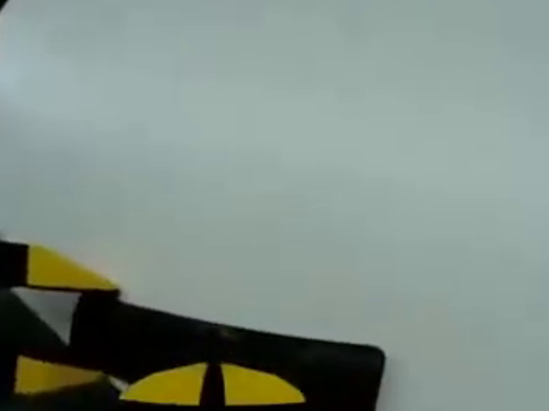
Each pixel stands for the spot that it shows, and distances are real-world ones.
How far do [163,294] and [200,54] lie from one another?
5.70 inches

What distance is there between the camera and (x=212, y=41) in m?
0.204

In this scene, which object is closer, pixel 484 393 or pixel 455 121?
pixel 484 393

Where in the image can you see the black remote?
(341, 374)

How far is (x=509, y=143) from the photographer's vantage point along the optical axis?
0.411ft

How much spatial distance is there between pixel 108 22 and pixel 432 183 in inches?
11.73

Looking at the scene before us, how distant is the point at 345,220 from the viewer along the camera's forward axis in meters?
0.144

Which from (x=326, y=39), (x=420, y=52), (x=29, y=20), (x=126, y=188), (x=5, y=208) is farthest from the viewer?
(x=29, y=20)

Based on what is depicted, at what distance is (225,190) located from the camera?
0.168 metres

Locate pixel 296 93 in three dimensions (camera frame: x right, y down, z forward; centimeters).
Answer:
(1.2, -5.5, 17.0)

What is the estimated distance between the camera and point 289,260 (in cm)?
14.7

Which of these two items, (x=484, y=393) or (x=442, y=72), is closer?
(x=484, y=393)

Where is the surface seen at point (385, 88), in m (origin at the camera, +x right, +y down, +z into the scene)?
(0.053, -0.053, 0.153)

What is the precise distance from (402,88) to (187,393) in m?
0.147

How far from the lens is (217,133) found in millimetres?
181

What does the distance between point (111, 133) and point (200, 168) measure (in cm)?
8.3

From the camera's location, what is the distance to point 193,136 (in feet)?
0.610

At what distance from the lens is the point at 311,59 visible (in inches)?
6.78
